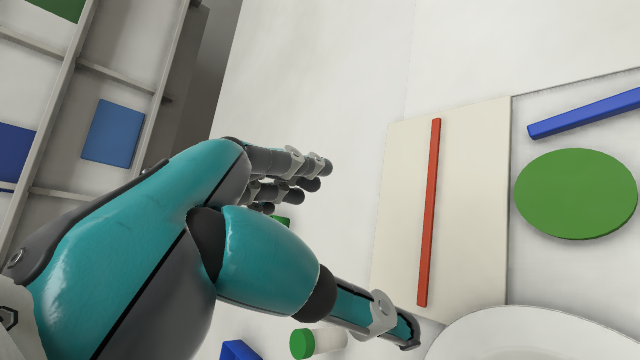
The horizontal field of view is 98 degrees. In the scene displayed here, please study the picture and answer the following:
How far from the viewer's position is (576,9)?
0.801 feet

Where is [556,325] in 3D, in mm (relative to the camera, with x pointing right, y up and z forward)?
(165, -101, 194)

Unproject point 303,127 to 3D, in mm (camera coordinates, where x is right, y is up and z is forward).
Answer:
(-32, 101, 536)

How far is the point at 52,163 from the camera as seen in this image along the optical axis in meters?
1.13

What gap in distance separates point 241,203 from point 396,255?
0.782ft

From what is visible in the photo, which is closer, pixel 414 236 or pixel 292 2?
pixel 414 236

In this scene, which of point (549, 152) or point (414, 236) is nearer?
point (549, 152)

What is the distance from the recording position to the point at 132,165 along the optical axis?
1.30 m

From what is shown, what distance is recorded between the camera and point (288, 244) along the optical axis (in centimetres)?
6.2

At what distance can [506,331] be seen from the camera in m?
0.21

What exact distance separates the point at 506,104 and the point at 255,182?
25.7cm

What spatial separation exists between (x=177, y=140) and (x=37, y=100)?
0.92 m

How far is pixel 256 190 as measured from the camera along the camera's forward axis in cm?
12.4

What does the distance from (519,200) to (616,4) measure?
0.17 meters

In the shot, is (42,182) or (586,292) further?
(42,182)

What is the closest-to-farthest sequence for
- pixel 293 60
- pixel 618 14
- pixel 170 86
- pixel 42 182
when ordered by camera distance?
pixel 618 14
pixel 293 60
pixel 42 182
pixel 170 86

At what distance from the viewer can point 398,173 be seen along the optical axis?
1.102 feet

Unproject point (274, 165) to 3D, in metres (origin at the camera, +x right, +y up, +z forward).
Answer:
(-0.017, 0.005, 0.102)

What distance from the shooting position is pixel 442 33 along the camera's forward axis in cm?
34.4

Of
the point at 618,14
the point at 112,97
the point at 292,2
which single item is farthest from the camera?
the point at 112,97

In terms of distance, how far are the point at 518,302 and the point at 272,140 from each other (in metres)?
0.51

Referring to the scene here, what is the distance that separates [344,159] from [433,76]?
6.43 inches

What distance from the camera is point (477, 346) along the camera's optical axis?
22.7 cm
